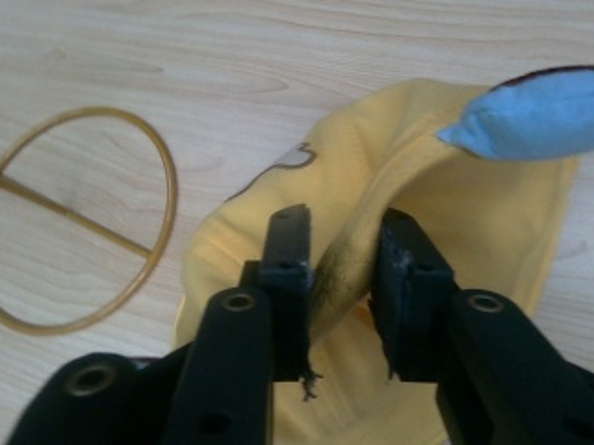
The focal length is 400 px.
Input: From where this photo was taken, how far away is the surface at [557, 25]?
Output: The depth is 24 centimetres.
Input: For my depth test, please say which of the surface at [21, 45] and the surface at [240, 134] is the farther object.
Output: The surface at [21, 45], by depth.
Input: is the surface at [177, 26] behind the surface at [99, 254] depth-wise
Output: Yep
